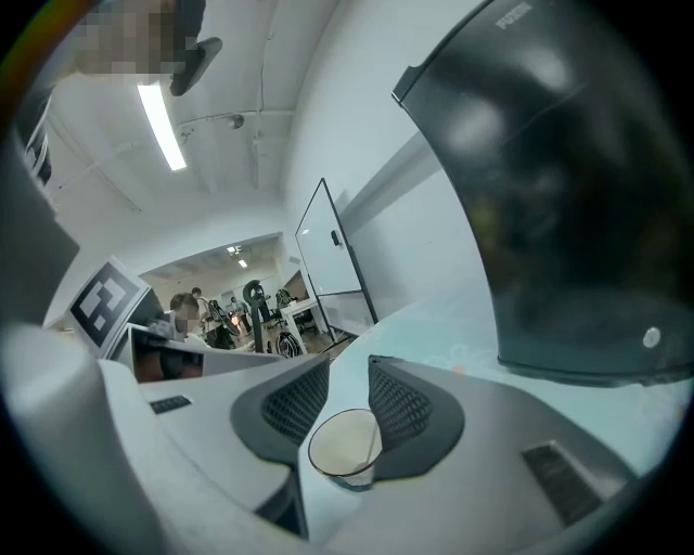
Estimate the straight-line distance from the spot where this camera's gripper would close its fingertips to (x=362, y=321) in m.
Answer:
1.87

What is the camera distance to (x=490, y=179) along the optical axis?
5.22 inches

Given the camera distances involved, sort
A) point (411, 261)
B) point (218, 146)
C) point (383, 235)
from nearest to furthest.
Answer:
point (411, 261) < point (383, 235) < point (218, 146)

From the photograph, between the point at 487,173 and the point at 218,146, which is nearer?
the point at 487,173

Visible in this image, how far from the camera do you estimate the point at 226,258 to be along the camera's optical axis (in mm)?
4135

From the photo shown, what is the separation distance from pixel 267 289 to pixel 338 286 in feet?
12.42

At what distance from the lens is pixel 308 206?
1432mm

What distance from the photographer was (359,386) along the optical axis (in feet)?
1.03

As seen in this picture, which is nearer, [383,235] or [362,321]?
[383,235]

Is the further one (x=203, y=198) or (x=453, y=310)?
(x=203, y=198)

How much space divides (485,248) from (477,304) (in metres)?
0.37

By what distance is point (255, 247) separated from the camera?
3.97 meters

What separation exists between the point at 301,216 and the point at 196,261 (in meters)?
3.96

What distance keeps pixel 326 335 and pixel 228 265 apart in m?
3.68

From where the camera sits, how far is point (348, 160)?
3.320 ft

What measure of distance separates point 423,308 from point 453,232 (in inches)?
17.95

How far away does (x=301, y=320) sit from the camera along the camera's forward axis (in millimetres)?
3305

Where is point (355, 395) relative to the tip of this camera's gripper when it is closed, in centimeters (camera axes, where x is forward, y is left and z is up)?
(18.8, -2.1, -19.3)

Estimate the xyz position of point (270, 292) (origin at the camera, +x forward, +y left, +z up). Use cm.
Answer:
(445.7, 224.3, -47.0)

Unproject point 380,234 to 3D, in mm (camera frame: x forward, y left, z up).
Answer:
(1216, -240, 313)

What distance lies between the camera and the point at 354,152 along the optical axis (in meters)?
0.94

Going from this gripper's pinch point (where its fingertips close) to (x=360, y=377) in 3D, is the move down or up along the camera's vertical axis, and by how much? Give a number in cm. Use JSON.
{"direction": "down", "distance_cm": 18.2}

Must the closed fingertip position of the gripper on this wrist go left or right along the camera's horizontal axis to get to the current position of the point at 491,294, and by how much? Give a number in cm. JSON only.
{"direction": "right", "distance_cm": 19.5}

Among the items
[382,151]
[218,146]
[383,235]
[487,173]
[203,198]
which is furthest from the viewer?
[203,198]

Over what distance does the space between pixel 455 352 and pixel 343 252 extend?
0.96 m

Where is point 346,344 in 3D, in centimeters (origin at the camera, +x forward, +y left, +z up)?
(215.9, 2.8, -94.1)

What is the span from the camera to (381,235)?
1.22 metres
